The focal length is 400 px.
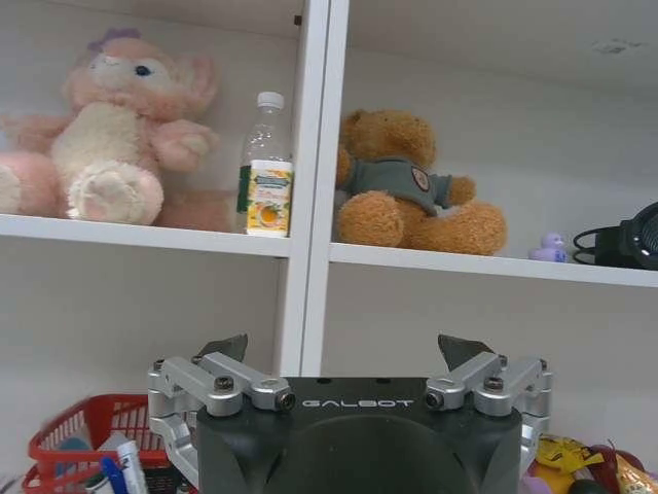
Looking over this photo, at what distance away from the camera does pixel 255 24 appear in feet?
1.921

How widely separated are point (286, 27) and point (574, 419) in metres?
0.787

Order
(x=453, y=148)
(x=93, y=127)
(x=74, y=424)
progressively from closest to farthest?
(x=93, y=127)
(x=74, y=424)
(x=453, y=148)

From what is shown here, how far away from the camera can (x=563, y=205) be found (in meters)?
0.688

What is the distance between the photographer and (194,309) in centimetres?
59.2

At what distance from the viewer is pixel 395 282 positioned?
2.093ft

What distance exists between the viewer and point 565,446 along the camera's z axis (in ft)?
1.890

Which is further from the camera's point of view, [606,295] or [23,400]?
[606,295]

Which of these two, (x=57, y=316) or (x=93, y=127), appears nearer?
(x=93, y=127)

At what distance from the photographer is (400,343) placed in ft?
2.094

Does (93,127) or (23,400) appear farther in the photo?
(23,400)

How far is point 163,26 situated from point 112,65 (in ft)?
0.557

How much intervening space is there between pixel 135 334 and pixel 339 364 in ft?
1.003

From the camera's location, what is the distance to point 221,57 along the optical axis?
1.976ft

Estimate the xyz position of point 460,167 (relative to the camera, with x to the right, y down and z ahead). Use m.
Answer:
(0.222, -0.137, 0.661)

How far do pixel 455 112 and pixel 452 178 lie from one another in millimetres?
163

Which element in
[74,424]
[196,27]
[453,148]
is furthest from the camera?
[453,148]

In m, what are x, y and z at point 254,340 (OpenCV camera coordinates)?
(-0.105, 0.134, 0.604)

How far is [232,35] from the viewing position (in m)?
0.605

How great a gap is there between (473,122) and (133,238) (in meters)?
0.555

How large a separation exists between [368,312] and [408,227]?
18.4 centimetres

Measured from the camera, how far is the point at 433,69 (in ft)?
2.144

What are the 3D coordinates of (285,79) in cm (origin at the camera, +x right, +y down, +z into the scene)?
(-6.0, -26.2, 61.6)
